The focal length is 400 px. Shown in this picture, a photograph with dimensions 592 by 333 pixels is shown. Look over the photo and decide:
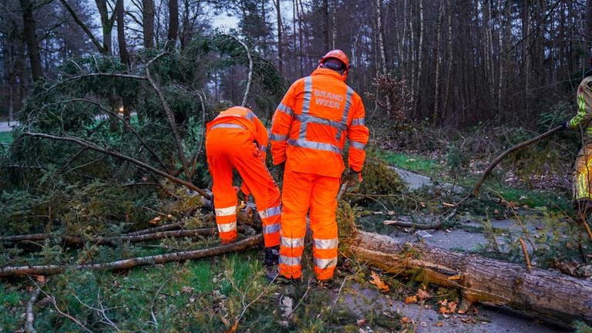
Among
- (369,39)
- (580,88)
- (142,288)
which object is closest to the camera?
(142,288)

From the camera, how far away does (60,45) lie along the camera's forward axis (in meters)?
32.4

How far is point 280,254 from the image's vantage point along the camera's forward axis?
3.49 m

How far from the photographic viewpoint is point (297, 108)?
3.43 meters

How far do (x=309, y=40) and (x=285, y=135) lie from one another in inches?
895

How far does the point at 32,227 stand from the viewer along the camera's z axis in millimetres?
4520

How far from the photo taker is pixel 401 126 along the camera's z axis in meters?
13.5

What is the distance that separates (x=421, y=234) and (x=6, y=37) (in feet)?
98.3

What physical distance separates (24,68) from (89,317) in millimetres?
28960

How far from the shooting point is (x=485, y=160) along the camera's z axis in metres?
8.34

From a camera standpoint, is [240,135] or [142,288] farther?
[240,135]

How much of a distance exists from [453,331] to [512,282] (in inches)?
21.9

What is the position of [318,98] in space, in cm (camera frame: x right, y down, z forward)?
(19, -58, 338)

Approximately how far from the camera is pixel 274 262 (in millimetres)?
3844

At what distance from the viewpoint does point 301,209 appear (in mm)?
3410

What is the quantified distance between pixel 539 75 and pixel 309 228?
13308mm

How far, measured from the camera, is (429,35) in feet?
61.6

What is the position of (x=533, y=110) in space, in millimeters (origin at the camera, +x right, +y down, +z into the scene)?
(7174, -1691, 12094)

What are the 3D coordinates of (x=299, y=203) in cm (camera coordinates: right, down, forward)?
(3, 32, 340)

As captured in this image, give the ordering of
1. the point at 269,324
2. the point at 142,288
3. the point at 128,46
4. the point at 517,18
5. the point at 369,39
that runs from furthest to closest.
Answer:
the point at 369,39, the point at 517,18, the point at 128,46, the point at 142,288, the point at 269,324

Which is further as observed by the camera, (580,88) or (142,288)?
(580,88)

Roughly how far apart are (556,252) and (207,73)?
5.22 m

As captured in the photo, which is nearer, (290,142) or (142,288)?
(142,288)
